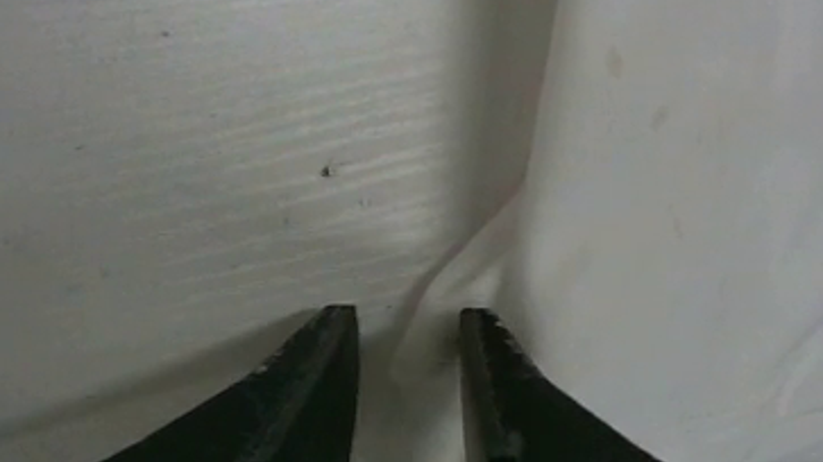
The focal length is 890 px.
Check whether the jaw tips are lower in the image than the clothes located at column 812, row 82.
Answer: Yes.
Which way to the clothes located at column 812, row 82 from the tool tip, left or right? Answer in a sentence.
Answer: The clothes located at column 812, row 82 lies to the gripper's right.
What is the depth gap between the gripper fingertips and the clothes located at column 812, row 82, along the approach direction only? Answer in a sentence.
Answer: The approach depth from the fingertips to the clothes located at column 812, row 82 is about 57 millimetres.
